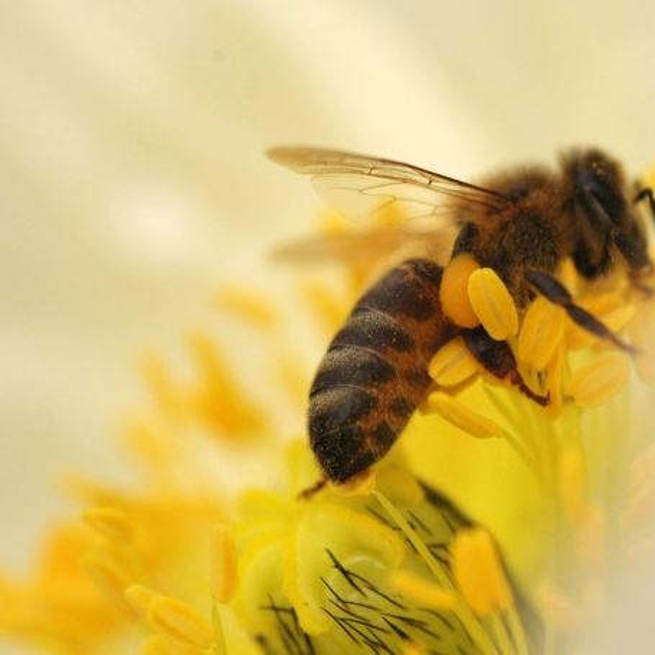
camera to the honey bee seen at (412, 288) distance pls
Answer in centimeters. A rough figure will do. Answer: I'd say 7 centimeters.
